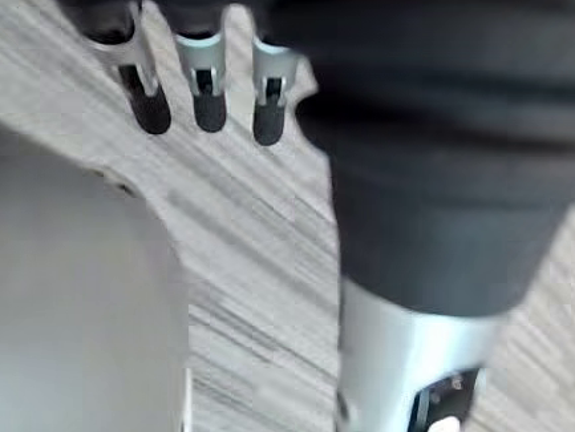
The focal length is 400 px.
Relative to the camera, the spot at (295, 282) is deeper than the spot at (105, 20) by 575 millimeters.
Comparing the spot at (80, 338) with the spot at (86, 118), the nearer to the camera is the spot at (80, 338).
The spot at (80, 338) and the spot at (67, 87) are 544 millimeters apart.
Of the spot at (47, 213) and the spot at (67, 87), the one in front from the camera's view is the spot at (47, 213).
